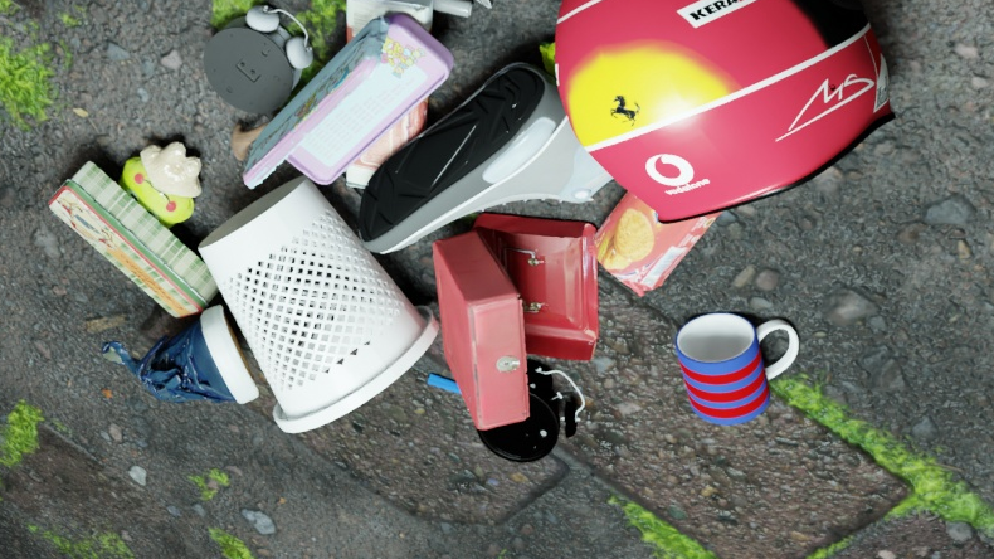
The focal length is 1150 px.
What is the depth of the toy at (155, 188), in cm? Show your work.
Edge pixels: (129, 158), (190, 217)
Real size across the line of sight ≈ 9.2 cm
Size in the image = √((190 - 129)² + (217 - 158)²) = 85 px
Depth = focal length · real size / size in the image = 1150 · 9.2 / 85 = 124.5 cm
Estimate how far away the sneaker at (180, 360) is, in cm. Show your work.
Edge pixels: (104, 356), (225, 313)
Real size across the line of sight ≈ 13.8 cm
Size in the image = √((225 - 104)² + (356 - 313)²) = 128 px
Depth = focal length · real size / size in the image = 1150 · 13.8 / 128 = 124.0 cm
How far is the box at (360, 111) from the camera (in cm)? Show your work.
Edge pixels: (249, 188), (417, 21)
Real size across the line of sight ≈ 21.2 cm
Size in the image = √((417 - 249)² + (188 - 21)²) = 237 px
Depth = focal length · real size / size in the image = 1150 · 21.2 / 237 = 102.9 cm
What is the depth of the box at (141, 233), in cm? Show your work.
Edge pixels: (65, 181), (207, 306)
Real size across the line of sight ≈ 21.0 cm
Size in the image = √((207 - 65)² + (306 - 181)²) = 189 px
Depth = focal length · real size / size in the image = 1150 · 21.0 / 189 = 127.8 cm
